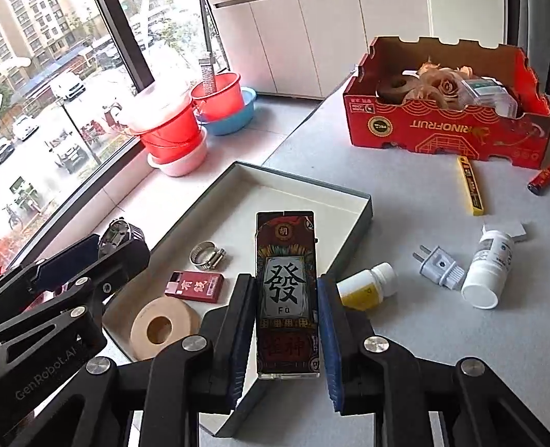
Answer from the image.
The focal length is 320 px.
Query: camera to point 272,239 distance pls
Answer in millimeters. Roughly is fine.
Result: The depth is 127 mm.
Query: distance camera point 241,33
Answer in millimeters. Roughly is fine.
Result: About 1450 mm.
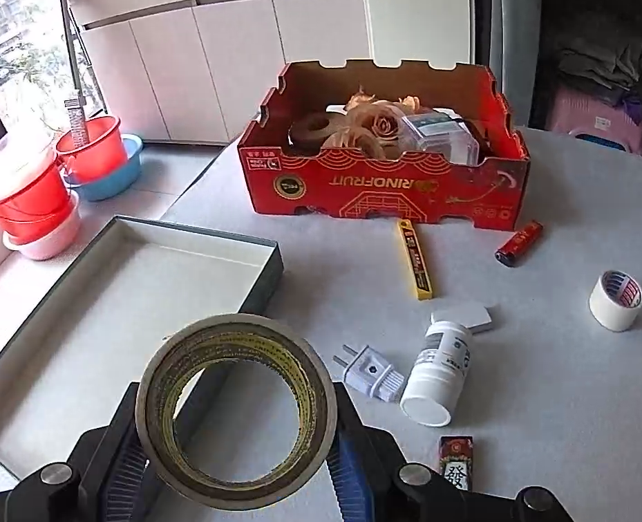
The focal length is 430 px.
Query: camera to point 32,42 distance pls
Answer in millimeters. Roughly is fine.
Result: The depth is 1284 mm.
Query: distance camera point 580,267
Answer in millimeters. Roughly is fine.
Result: About 380 mm.
